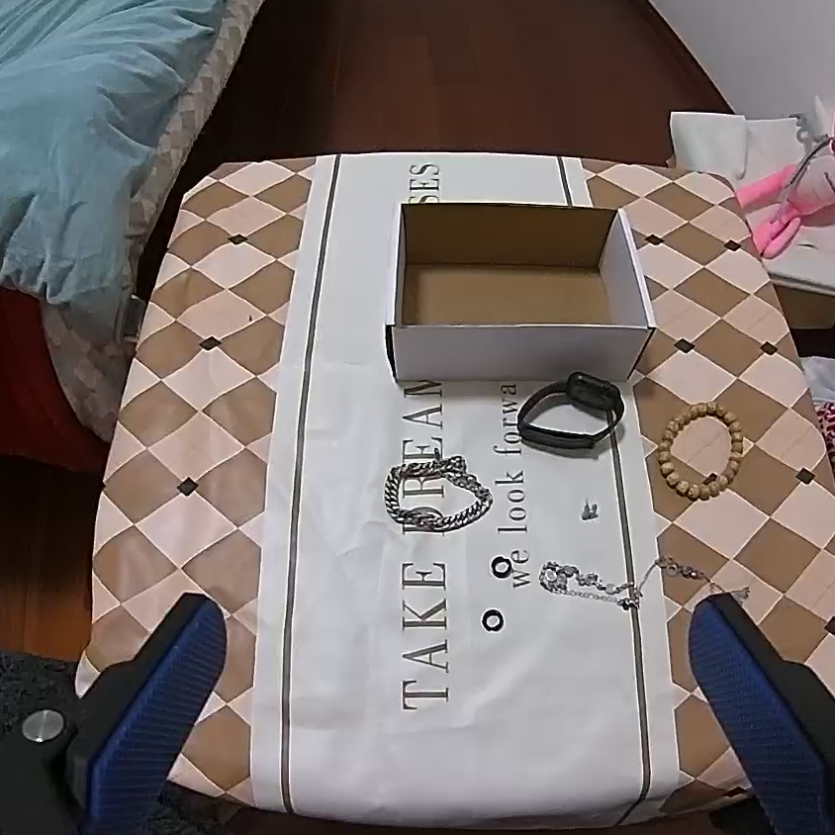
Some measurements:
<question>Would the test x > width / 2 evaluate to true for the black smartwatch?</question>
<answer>yes</answer>
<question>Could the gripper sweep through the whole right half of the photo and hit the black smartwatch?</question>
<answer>yes</answer>
